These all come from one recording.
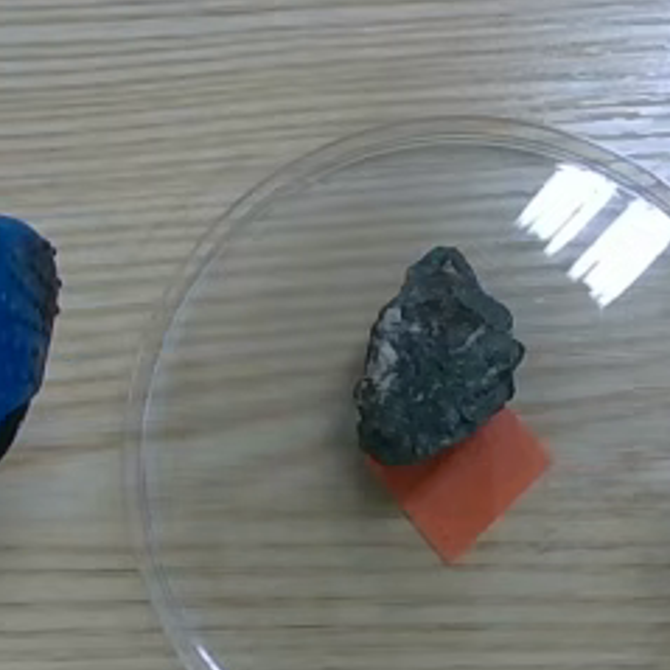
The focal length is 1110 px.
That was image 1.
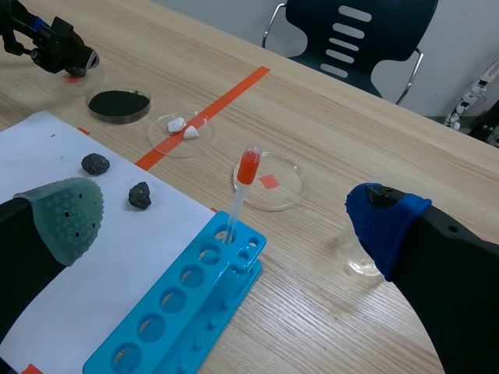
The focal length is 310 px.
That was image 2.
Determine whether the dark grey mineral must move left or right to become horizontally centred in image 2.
right
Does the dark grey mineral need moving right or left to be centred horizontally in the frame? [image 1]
left
